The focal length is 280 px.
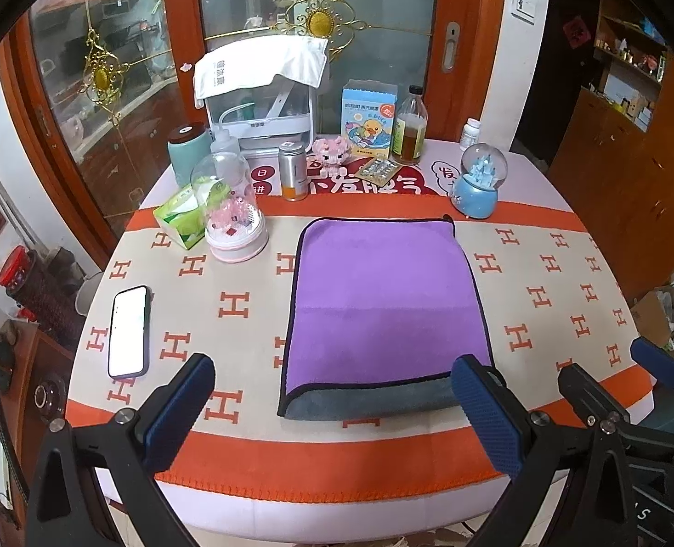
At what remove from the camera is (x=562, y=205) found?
606mm

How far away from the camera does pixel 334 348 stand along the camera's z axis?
1.182 feet

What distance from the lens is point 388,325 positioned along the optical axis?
383 millimetres

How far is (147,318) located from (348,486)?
14.84 inches

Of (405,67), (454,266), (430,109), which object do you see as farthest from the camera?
(430,109)

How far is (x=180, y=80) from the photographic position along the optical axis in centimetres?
55.3

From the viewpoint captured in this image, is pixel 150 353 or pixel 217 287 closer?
pixel 150 353

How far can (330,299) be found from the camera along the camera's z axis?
0.406 metres

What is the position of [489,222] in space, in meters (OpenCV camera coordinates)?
(0.323, -0.108, 0.531)

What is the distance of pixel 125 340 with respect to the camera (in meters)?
0.340

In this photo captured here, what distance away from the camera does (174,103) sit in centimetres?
67.4

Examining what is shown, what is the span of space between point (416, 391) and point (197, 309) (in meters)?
0.332

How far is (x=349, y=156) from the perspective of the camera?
0.602 metres

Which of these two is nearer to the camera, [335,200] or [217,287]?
[217,287]

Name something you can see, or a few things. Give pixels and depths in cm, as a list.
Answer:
- blue snow globe (479, 181): 48.6 cm
- phone (128, 332): 34.8 cm
- orange-bordered cloth (332, 461): 27.6 cm
- bottle (409, 131): 57.2 cm
- purple towel (387, 300): 40.6 cm
- box (369, 121): 58.7 cm

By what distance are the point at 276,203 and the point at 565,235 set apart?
2.259ft

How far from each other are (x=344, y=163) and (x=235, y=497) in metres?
0.673

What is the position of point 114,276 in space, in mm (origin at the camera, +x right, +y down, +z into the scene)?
(-429, 4, 423)
